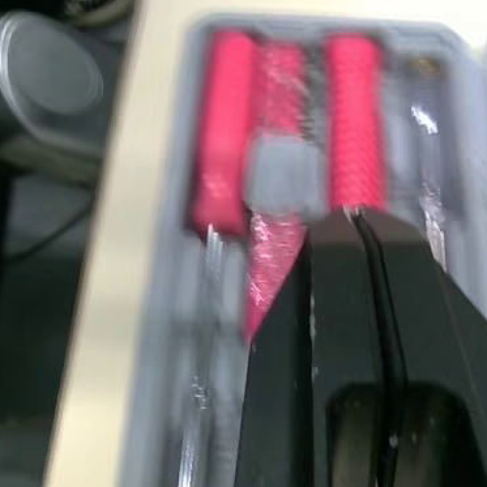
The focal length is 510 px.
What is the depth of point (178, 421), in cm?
17.2
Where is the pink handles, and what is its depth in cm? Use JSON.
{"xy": [354, 146], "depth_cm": 20.4}
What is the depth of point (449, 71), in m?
0.221
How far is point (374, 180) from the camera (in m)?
0.201
